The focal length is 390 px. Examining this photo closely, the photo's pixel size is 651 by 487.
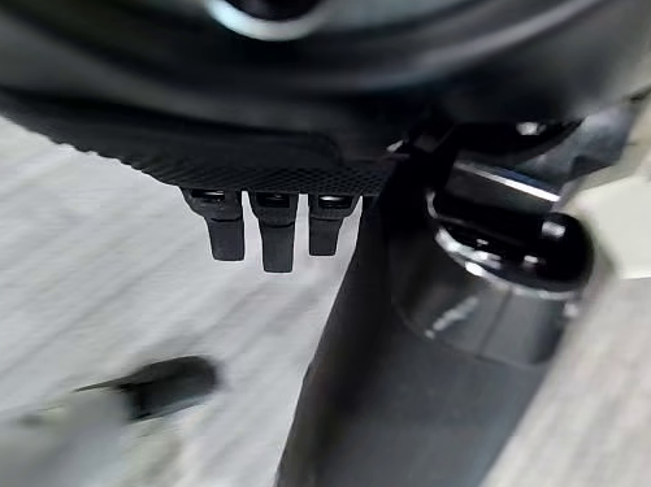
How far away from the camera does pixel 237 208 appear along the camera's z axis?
0.14m

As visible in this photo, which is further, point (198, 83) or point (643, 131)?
point (643, 131)

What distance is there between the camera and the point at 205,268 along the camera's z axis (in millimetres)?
604

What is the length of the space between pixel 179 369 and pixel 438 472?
55.3cm

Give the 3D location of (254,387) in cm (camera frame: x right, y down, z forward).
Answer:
(-11.2, 22.5, 60.1)

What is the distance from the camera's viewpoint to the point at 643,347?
94.0 cm

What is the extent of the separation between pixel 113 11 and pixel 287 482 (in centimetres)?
8.9

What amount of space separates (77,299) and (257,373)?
0.28 metres

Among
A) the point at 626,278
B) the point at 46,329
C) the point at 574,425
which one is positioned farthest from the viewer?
the point at 626,278

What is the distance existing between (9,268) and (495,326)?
2.082 ft

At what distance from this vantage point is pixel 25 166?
53.9 centimetres

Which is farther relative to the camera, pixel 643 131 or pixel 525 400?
pixel 643 131

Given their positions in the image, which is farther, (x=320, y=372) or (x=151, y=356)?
(x=151, y=356)

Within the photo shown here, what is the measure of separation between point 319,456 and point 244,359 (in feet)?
1.85

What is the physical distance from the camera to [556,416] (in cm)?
81.2

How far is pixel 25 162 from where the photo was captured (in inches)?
21.25

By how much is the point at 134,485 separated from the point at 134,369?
0.509ft

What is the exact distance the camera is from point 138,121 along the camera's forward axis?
0.06 metres

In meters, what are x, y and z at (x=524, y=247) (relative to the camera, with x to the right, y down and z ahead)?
(0.029, 0.001, 0.058)

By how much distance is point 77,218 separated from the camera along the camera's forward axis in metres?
0.55

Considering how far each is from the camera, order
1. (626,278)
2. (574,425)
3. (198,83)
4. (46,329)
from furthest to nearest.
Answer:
(626,278)
(574,425)
(46,329)
(198,83)

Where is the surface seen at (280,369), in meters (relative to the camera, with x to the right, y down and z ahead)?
(-0.073, 0.203, 0.622)

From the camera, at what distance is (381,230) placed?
0.211 feet
